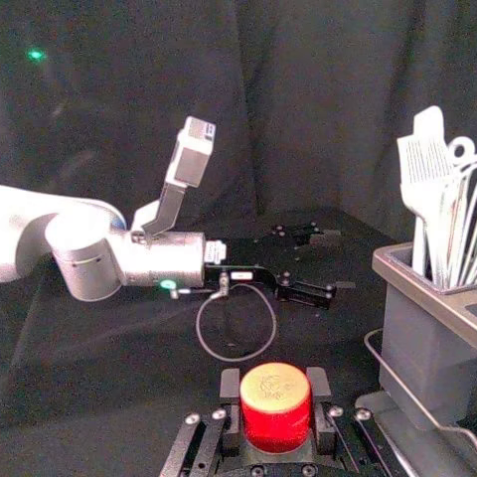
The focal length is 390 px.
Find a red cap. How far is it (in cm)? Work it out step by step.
Position in the image: (274, 390)
Edges: (275, 363), (275, 452)
Size in the image = 452 - 363 = 89 px
Real size ≈ 3.1 cm
Depth = focal length · real size / size in the image = 390 · 3.1 / 89 = 13.6 cm
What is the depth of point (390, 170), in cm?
86.2
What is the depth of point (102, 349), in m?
0.459
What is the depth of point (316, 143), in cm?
81.9
